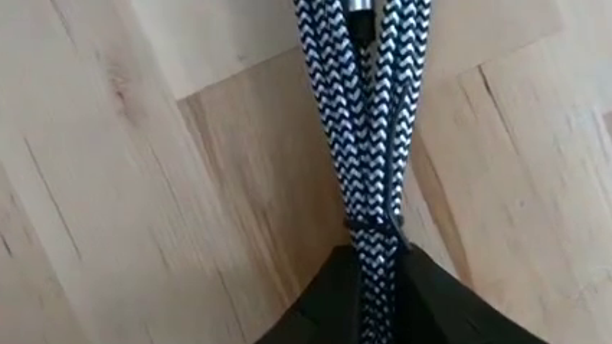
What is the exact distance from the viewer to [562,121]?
0.093 metres

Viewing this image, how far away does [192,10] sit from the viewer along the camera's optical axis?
94mm

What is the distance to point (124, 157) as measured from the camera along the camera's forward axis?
0.097 meters

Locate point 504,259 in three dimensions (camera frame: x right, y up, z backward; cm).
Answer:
(4.2, -1.9, -9.6)

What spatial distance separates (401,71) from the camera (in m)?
0.087

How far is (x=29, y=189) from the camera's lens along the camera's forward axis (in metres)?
0.099

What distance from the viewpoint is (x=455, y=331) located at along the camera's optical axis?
6.3 centimetres

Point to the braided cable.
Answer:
[373,233]

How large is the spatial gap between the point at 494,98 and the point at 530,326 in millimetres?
50

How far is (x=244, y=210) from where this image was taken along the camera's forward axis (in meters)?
0.098

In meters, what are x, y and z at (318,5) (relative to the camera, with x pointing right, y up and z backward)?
(0.003, 0.031, -0.089)

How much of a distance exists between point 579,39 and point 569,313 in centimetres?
5.7

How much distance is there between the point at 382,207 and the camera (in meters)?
0.090

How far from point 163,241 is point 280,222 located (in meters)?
0.025

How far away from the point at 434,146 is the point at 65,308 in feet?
0.280
